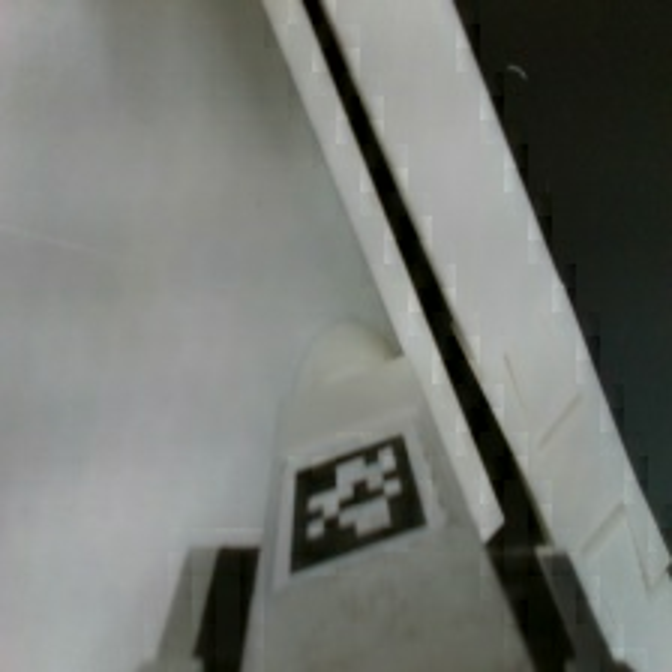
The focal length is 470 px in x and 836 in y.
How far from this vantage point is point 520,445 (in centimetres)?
11.1

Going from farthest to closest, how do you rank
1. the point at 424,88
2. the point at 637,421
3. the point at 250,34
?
the point at 637,421 → the point at 250,34 → the point at 424,88

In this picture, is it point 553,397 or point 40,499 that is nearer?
point 553,397

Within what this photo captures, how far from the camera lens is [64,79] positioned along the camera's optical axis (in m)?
0.121

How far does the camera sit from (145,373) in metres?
0.133

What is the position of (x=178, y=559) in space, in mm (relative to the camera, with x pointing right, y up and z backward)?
(-49, -39, -143)

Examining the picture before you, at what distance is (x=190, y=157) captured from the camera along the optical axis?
4.90 inches

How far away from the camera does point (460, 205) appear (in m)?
0.103

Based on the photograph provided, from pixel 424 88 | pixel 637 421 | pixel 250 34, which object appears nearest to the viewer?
pixel 424 88

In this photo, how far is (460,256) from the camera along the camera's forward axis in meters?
0.105

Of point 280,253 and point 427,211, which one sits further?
point 280,253

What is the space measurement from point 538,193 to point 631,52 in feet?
0.102

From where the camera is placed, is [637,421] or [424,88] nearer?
[424,88]

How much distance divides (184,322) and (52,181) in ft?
0.127

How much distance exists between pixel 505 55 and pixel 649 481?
0.279 ft

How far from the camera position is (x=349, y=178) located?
0.333ft

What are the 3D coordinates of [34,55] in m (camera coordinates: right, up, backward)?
(-0.077, 0.039, -0.120)

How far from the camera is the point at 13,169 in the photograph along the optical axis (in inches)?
4.87

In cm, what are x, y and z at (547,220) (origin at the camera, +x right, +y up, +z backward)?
(5.7, 1.7, -13.1)

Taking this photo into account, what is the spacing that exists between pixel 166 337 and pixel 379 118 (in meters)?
0.070

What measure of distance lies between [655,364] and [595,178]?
0.038 m

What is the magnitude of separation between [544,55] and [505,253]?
1.59 inches

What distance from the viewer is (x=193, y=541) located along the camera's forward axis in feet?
0.465
